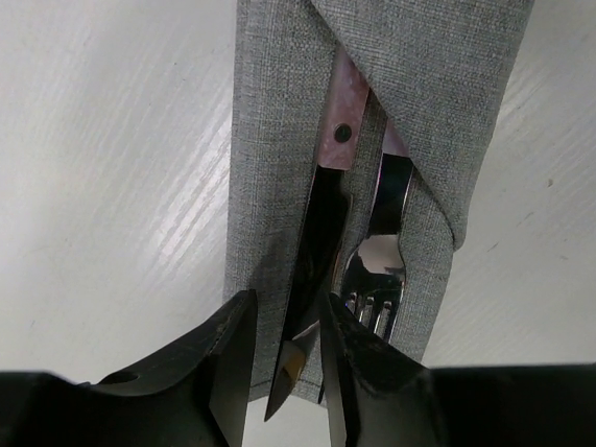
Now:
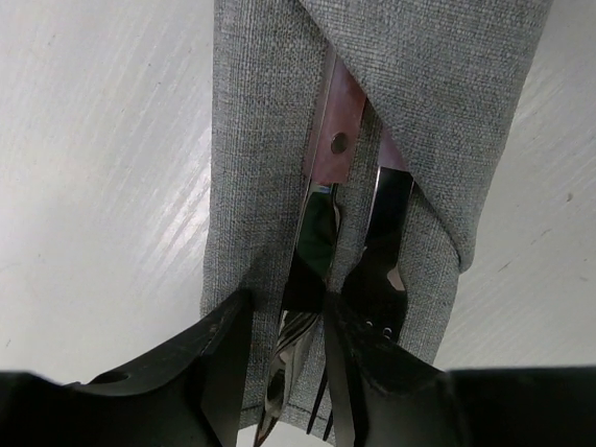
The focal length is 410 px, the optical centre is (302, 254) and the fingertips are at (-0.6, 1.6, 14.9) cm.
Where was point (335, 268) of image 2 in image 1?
[341, 249]
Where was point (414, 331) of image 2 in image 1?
[413, 304]
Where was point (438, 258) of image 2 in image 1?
[435, 236]
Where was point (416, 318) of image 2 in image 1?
[415, 292]
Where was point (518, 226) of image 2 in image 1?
[505, 209]
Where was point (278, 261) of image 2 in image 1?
[292, 247]
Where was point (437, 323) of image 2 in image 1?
[434, 296]
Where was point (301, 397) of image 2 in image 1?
[309, 372]
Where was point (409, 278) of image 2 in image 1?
[408, 255]
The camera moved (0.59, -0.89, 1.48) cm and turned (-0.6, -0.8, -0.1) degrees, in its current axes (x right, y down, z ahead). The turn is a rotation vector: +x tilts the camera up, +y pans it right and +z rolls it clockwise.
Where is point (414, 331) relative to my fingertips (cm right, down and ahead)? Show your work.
Same point in image 1: (413, 304)
Lens distortion: small
Without the rotation = (413, 304) rotated by (0.6, 0.8, 0.1) degrees = (419, 300)
Disparity in y = 300 − 331 = -31 px
Pixels from centre = 300 − 254 = 46 px
Depth = (focal length × move down − pixels from centre × move ahead) ÷ disparity = (410 × (-0.89) − 46 × 1.48) ÷ (-31) = (-364.9 − 68.08) ÷ (-31) = -432.98 ÷ (-31) = 14.0 cm
Right of the camera = (x − centre x) × depth ÷ focal length = (414 − 302) × 14.0 ÷ 410 = 3.8 cm
Down from the camera = (y − centre y) × depth ÷ focal length = (331 − 254) × 14.0 ÷ 410 = 2.6 cm
From the fingertips = (right, down, depth) − fingertips = (3.8, 2.6, 14.0) − (-0.6, 1.6, 14.9) = (4.4, 1.0, -0.9) cm
If I closed now, would that point be between the fingertips? maybe
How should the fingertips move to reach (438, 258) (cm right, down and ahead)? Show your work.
Same point in image 1: (435, 236)
Lens distortion: small
Without the rotation = (435, 236) rotated by (0.6, 0.8, 0.1) degrees = (441, 232)
Disparity in y = 232 − 258 = -26 px
Pixels from centre = 232 − 254 = -22 px
Depth = (focal length × move down − pixels from centre × move ahead) ÷ disparity = (410 × (-0.89) − (-22) × 1.48) ÷ (-26) = (-364.9 − (-32.56)) ÷ (-26) = -332.34 ÷ (-26) = 12.8 cm
Right of the camera = (x − centre x) × depth ÷ focal length = (438 − 302) × 12.8 ÷ 410 = 4.2 cm
Down from the camera = (y − centre y) × depth ÷ focal length = (258 − 254) × 12.8 ÷ 410 = 0.1 cm
From the fingertips = (right, down, depth) − fingertips = (4.2, 0.1, 12.8) − (-0.6, 1.6, 14.9) = (4.8, -1.5, -2.1) cm
If I closed now, would that point be between the fingertips? no
